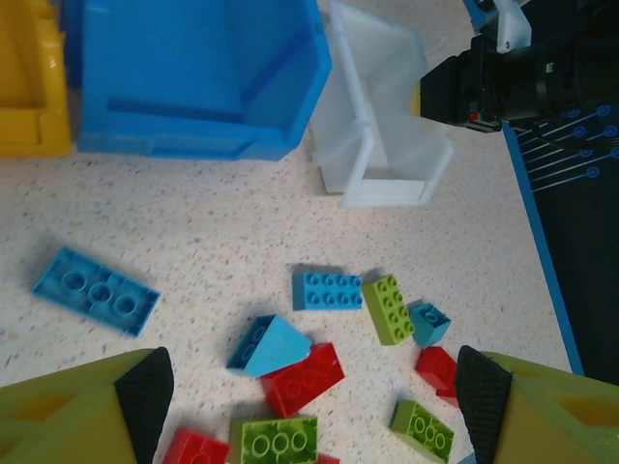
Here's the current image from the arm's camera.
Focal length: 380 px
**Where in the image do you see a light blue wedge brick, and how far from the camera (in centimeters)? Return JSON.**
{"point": [274, 346], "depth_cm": 27.3}

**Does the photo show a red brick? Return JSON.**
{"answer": true}

